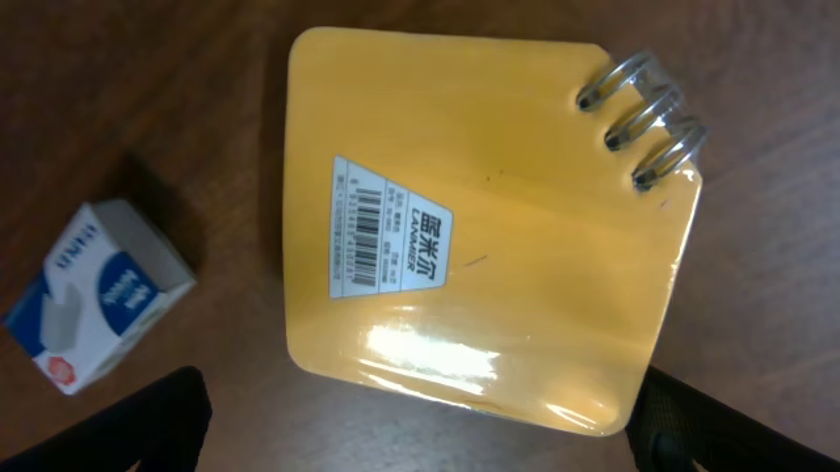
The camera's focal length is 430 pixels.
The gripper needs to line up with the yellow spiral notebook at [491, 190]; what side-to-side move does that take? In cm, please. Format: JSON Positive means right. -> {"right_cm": 1.4}
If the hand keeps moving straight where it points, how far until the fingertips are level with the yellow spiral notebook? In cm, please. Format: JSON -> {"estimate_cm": 0.6}
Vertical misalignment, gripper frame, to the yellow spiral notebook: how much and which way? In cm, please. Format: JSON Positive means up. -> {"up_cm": 4.4}
